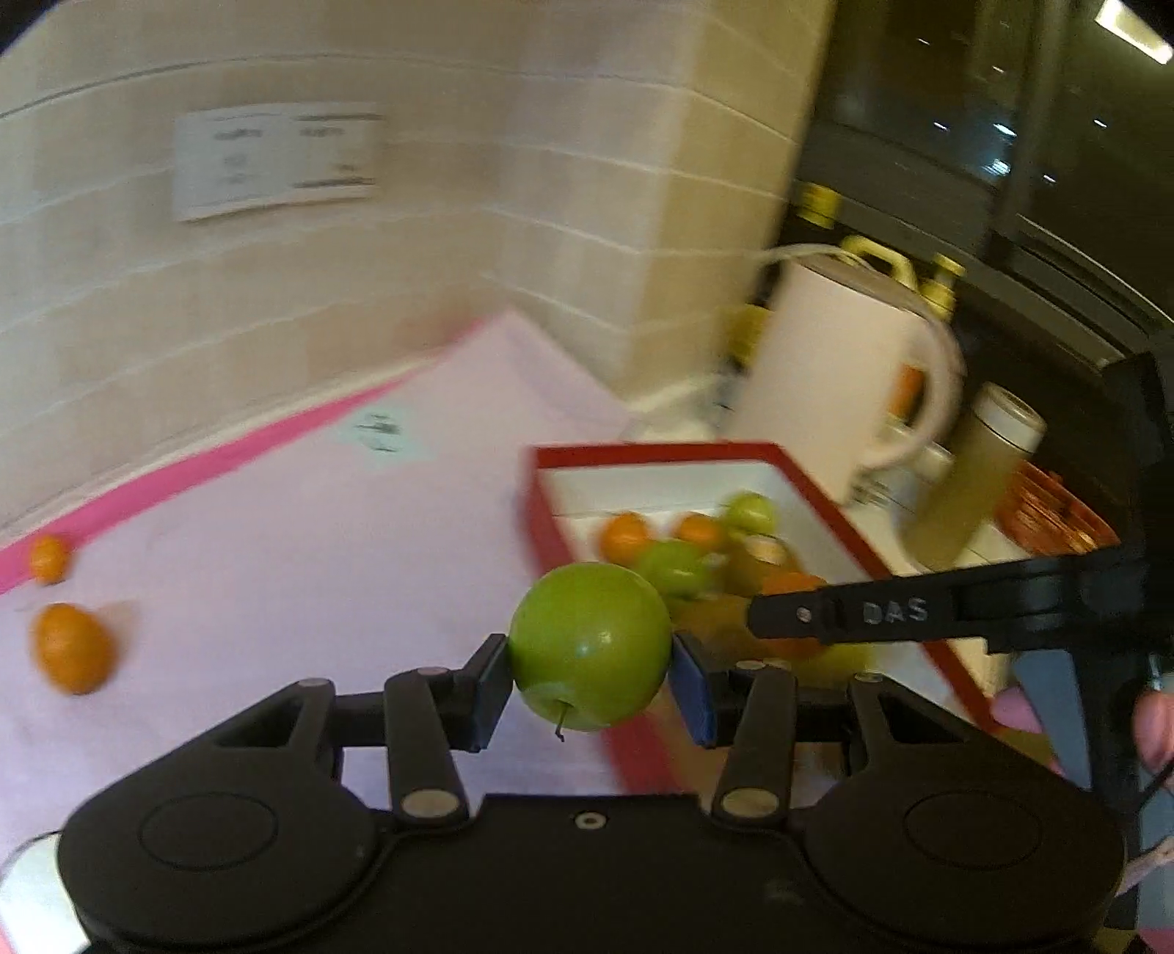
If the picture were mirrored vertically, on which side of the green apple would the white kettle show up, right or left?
Right
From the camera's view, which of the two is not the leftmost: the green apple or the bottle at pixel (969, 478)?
The bottle
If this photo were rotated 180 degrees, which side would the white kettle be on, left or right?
Left
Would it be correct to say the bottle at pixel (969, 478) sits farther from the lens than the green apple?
Yes
